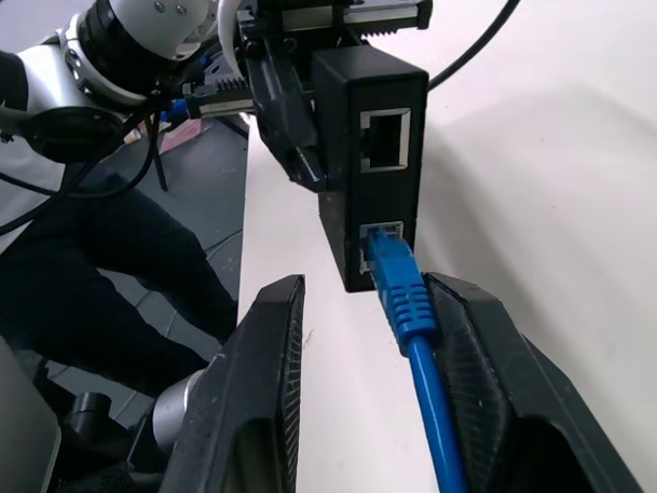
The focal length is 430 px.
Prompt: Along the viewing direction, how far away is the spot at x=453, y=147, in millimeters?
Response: 276 mm.

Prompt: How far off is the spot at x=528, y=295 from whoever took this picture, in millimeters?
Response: 191 mm.

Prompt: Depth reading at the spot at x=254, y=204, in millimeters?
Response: 316 mm.

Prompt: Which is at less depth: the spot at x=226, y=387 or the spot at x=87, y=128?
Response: The spot at x=226, y=387.

